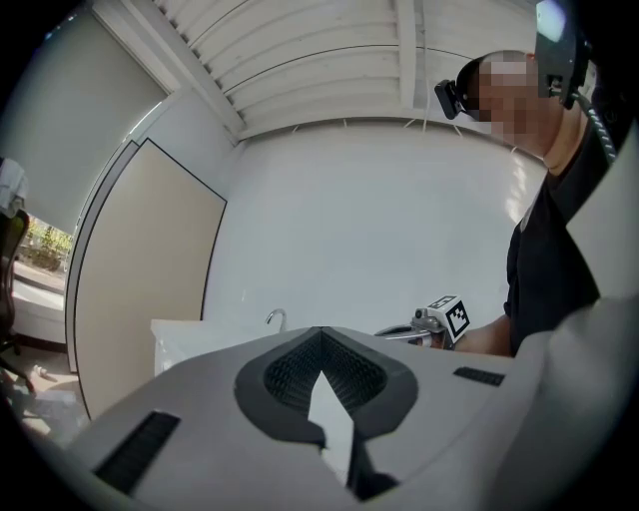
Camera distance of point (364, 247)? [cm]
82.7 cm
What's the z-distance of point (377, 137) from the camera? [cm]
109.0 cm
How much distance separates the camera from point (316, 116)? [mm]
1205 mm
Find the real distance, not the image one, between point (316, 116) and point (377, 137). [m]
0.665 m
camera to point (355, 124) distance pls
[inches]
48.4 in
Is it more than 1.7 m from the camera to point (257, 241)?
no
